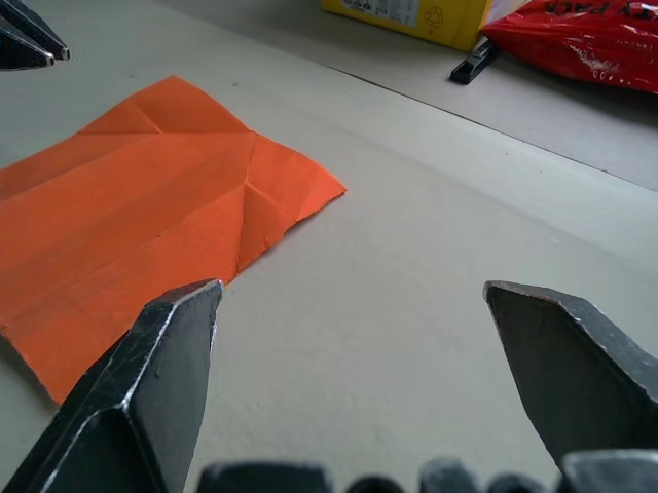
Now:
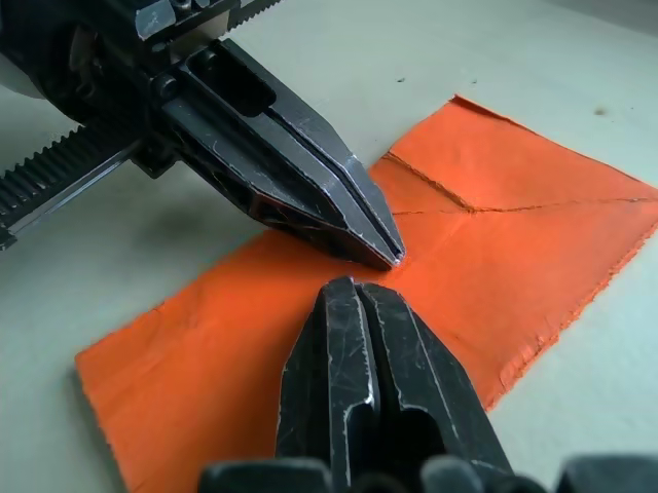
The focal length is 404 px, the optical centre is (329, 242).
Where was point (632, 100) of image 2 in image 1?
[253, 79]
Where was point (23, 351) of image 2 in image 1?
out of view
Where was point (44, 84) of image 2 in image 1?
out of view
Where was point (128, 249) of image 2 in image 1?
out of view
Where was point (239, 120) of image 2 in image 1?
out of view
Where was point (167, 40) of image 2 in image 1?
out of view
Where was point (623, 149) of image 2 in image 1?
[238, 101]
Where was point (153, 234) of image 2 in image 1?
out of view
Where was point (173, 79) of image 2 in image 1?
out of view
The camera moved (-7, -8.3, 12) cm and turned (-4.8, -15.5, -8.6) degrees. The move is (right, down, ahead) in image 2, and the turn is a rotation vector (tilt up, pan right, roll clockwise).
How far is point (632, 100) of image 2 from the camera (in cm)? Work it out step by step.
Match in image 1: (253, 79)
Lens distortion: small
Without the rotation = (253, 79) rotated by (4.8, 15.5, 8.6) degrees = (391, 38)
Parallax in x = 391 - 632 = -241 px
Pixels from centre = 391 - 329 = 62 px
Depth = (focal length * move right - pixels from centre * move ahead) / parallax = (404 * (-7) - 62 * 12) / (-241) = (-2828 - 744) / (-241) = -3572 / (-241) = 14.8 cm
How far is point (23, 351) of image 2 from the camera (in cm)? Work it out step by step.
Match in image 1: out of view, so can't triangulate
Depth by eye ≈ 10.8 cm
